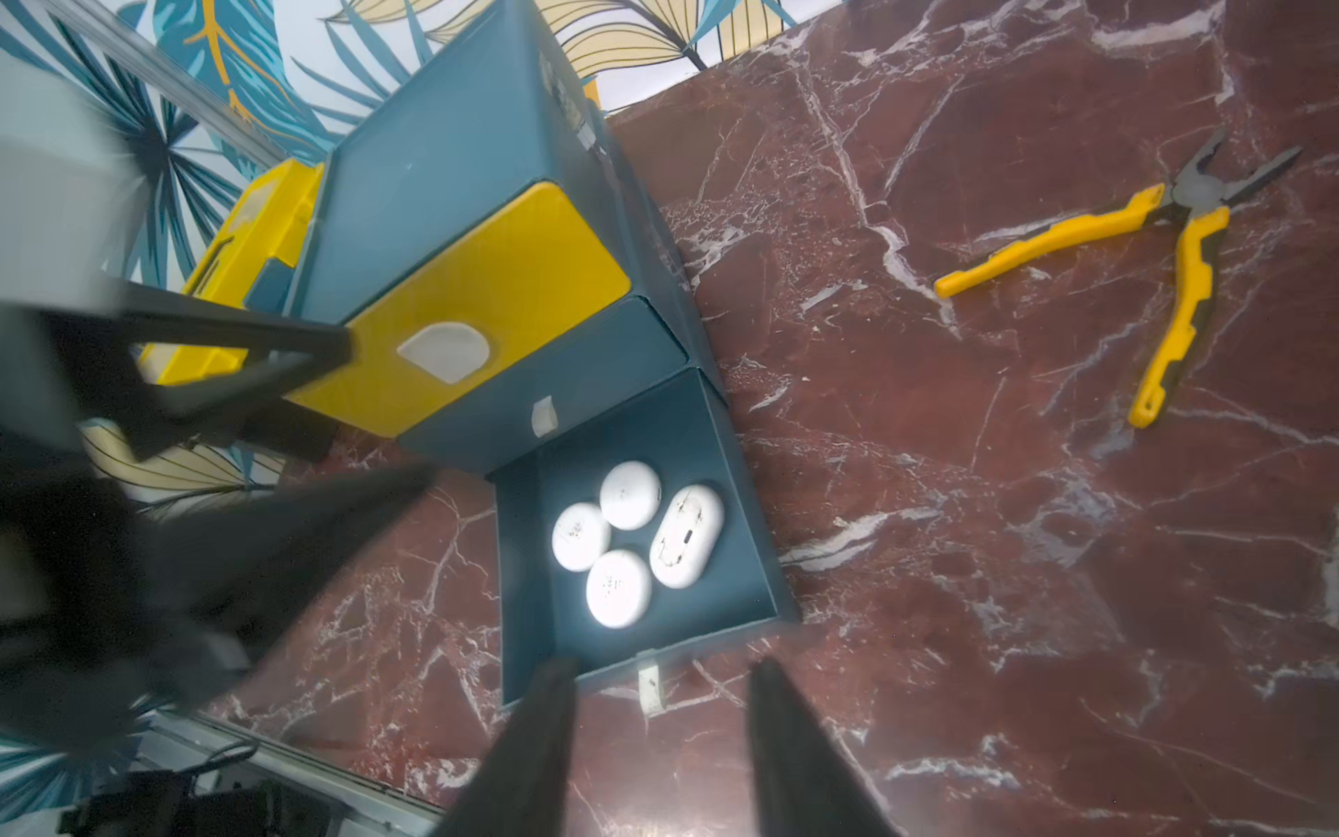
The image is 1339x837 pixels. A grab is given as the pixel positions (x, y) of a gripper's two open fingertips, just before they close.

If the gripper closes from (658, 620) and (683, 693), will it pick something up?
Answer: No

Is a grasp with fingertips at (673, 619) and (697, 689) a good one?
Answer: No

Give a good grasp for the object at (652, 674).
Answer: [[648, 639], [663, 686]]

